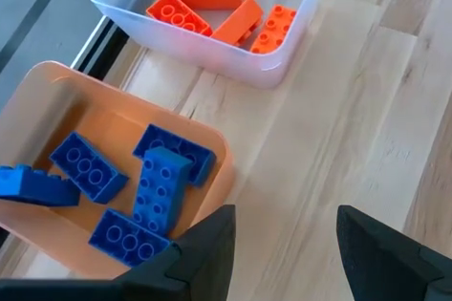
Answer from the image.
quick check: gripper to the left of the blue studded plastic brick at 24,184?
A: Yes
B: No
B: No
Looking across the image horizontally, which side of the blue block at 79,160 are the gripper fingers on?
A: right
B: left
A: right
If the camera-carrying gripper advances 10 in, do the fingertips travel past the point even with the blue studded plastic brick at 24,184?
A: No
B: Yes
B: Yes
